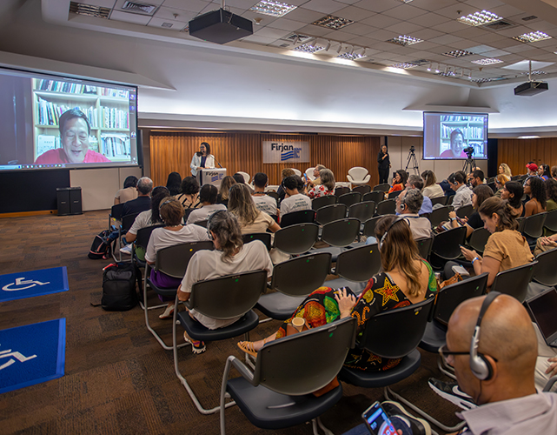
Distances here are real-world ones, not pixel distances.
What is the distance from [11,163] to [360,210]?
5.54 m

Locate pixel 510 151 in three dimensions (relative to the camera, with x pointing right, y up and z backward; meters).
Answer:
(11.69, 3.30, -18.62)

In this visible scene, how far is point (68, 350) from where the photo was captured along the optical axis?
3.27 meters

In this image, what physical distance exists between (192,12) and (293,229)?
4.93 metres

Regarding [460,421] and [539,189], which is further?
[539,189]

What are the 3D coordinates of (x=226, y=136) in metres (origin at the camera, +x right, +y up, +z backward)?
(-1.97, 3.07, -13.99)

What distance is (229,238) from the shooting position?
2.70 m

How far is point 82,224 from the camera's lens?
953cm

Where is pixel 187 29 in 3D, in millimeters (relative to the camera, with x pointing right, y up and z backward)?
(-1869, 3854, -7574)

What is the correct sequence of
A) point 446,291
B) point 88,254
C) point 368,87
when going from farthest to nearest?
point 368,87 → point 88,254 → point 446,291

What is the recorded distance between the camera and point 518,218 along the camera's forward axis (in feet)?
15.3

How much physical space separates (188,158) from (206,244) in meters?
10.6

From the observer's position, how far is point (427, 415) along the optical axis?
7.82 ft

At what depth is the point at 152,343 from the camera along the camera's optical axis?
3.41 meters

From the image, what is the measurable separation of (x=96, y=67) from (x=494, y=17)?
8.09 meters

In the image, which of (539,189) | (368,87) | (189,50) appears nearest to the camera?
(539,189)

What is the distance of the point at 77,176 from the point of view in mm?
11547

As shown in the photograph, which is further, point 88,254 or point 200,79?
point 200,79

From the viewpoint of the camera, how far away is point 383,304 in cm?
199

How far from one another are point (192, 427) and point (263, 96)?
1080 centimetres

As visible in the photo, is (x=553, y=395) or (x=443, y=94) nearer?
(x=553, y=395)

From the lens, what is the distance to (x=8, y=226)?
910cm

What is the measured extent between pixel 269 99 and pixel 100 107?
6.29 m
